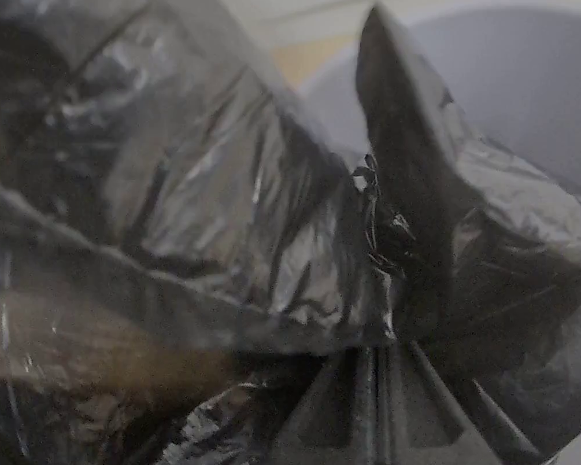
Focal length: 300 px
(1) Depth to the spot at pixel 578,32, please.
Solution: 7.1 centimeters
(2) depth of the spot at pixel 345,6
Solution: 42.2 centimeters
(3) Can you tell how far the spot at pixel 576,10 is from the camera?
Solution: 6.4 centimeters
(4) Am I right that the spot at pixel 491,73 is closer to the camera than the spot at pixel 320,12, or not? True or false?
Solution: true
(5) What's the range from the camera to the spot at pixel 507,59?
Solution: 11.1 centimeters
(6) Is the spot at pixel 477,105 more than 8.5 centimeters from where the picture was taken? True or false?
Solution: true
